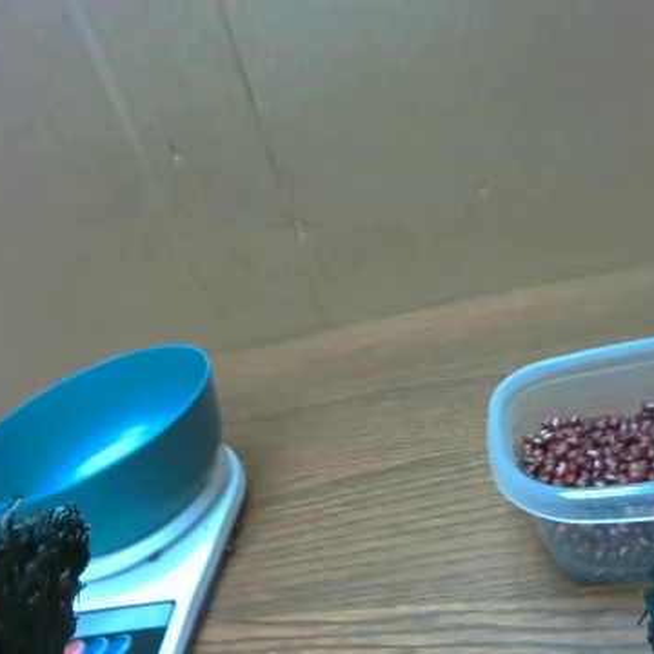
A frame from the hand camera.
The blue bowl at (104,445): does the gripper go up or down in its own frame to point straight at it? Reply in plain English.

In gripper coordinates, pointing straight at the blue bowl at (104,445) requires the gripper to move down.

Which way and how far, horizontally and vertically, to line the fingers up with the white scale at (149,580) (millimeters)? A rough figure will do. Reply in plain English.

You'd go 134 millimeters to the left and 208 millimeters down.

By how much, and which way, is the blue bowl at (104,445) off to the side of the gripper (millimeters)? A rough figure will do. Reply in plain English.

210 millimeters to the left or so.

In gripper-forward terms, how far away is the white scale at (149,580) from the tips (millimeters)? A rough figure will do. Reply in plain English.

178 millimeters in the pointing direction.

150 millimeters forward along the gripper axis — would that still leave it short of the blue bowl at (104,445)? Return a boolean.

true

